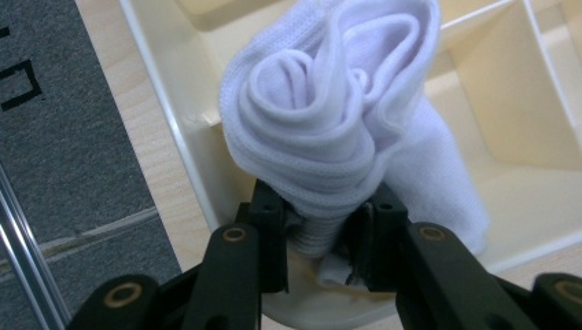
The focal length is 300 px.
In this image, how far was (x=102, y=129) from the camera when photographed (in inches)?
29.84

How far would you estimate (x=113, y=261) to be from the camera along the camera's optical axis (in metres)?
0.78

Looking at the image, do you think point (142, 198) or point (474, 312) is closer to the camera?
point (474, 312)

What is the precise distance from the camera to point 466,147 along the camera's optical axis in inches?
5.84

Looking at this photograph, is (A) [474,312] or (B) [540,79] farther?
(B) [540,79]

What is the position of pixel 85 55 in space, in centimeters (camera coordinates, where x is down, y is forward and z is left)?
(-27.7, 74.8, 52.0)

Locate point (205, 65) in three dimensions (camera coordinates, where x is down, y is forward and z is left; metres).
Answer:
(-0.046, 0.136, 0.039)

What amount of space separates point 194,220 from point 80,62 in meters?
0.82

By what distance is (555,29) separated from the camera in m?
0.15

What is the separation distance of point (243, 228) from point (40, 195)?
957 millimetres

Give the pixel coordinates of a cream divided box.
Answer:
(170,124)

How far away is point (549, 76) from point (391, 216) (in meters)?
0.08

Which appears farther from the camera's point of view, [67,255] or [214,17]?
[67,255]

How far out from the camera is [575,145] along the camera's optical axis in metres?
0.10

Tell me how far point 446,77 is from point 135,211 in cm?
80.1

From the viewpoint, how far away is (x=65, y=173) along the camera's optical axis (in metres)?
0.77

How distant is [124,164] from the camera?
0.76 m

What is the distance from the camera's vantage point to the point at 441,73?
148 millimetres

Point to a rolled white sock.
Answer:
(330, 117)
